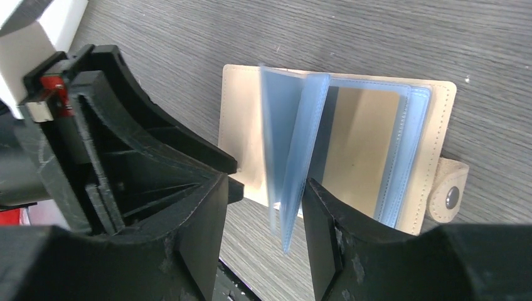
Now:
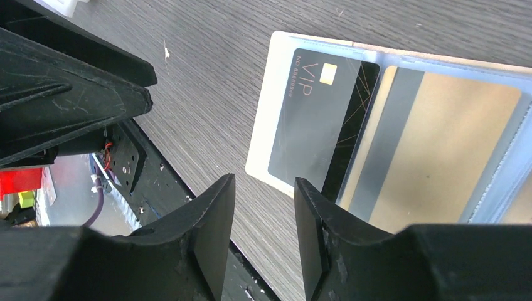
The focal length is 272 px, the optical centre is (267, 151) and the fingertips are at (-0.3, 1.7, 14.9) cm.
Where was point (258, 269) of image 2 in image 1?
[237, 273]
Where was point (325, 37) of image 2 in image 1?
[268, 67]
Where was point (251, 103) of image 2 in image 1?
[216, 126]
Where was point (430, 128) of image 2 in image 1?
[347, 128]
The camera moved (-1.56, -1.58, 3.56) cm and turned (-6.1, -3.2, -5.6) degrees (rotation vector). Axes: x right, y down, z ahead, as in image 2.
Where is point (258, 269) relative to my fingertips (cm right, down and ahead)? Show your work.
Same point in image 1: (237, 273)
Lens distortion: small
With the camera's turn undone = (237, 273) rotated by (6.1, 3.2, 5.6) degrees = (243, 237)
Disparity in y = 237 − 269 = -32 px
Pixels from centre = 237 − 151 = 86 px
Depth = (focal length × move down − pixels from centre × move ahead) / disparity = (272 × (-1.58) − 86 × 3.56) / (-32) = (-429.76 − 306.16) / (-32) = -735.92 / (-32) = 23.0 cm
Right of the camera = (x − centre x) × depth / focal length = (258 − 267) × 23.0 / 272 = -0.8 cm
Down from the camera = (y − centre y) × depth / focal length = (269 − 151) × 23.0 / 272 = 10.0 cm
From the fingertips = (right, down, depth) − fingertips = (-0.8, 10.0, 23.0) − (-0.3, 1.7, 14.9) = (-0.5, 8.3, 8.1) cm
Is that point where the fingertips would close? no
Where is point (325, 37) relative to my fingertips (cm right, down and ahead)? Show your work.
Same point in image 1: (268, 67)
Lens distortion: small
With the camera's turn undone = (268, 67) rotated by (6.1, 3.2, 5.6) degrees = (294, 35)
Disparity in x = 294 − 325 = -31 px
Pixels from centre = 294 − 267 = 27 px
Depth = (focal length × move right − pixels from centre × move ahead) / disparity = (272 × (-1.56) − 27 × 3.56) / (-31) = (-424.32 − 96.12) / (-31) = -520.44 / (-31) = 16.8 cm
Right of the camera = (x − centre x) × depth / focal length = (325 − 267) × 16.8 / 272 = 3.6 cm
Down from the camera = (y − centre y) × depth / focal length = (37 − 151) × 16.8 / 272 = -7.0 cm
From the fingertips = (right, down, depth) − fingertips = (3.6, -7.0, 16.8) − (-0.3, 1.7, 14.9) = (3.9, -8.7, 1.9) cm
Is that point where the fingertips would close? no
